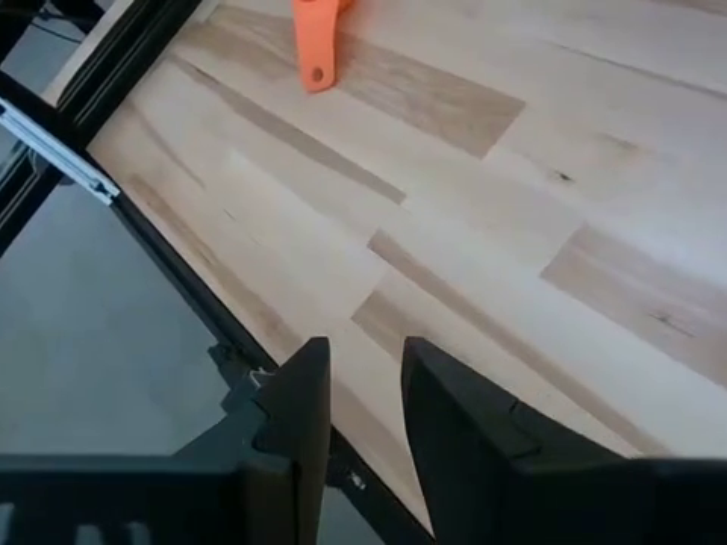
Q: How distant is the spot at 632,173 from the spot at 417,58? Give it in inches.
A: Close to 6.9 in.
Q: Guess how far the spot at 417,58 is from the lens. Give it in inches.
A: 14.6 in, roughly.
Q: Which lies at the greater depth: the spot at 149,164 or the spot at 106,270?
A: the spot at 106,270
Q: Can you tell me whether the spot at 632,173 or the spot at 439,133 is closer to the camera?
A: That's the spot at 632,173.
